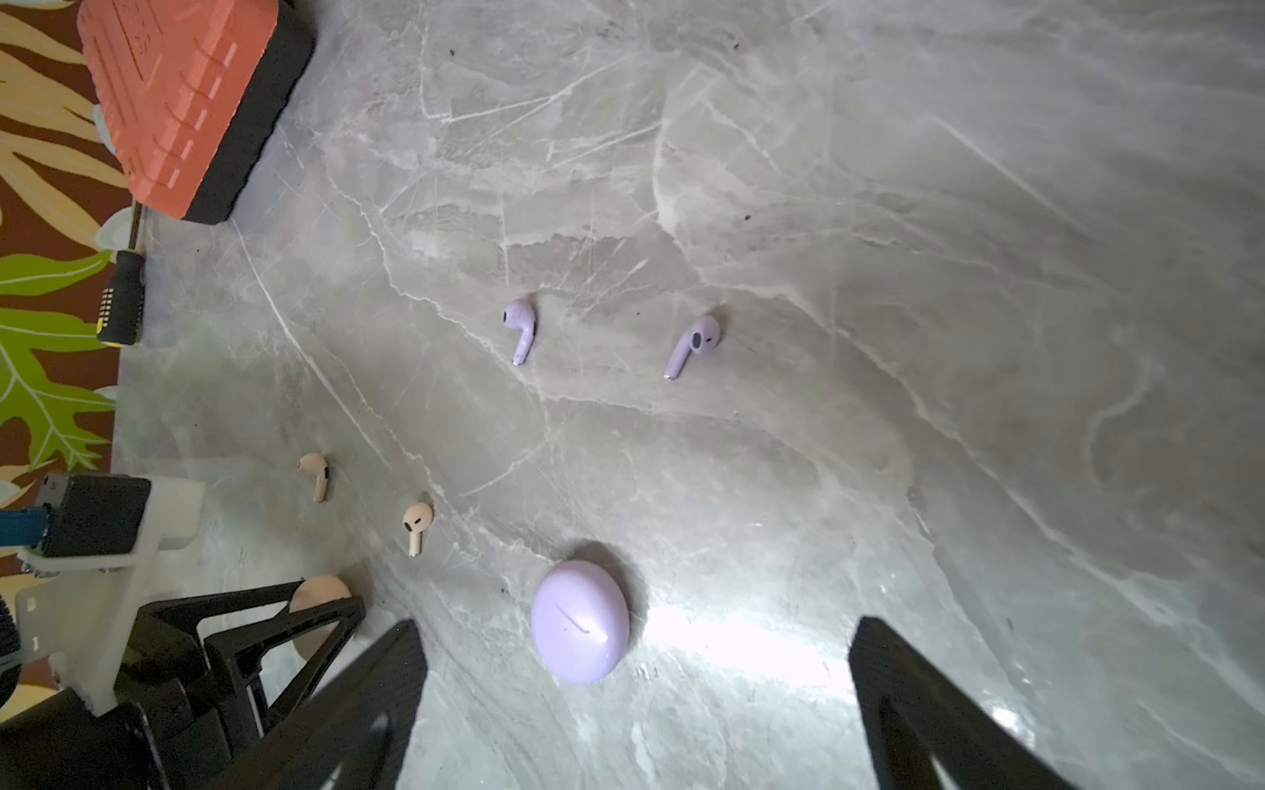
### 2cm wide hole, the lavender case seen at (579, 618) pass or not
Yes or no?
No

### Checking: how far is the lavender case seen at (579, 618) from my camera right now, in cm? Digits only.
19.7

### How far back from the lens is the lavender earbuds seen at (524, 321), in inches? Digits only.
9.2

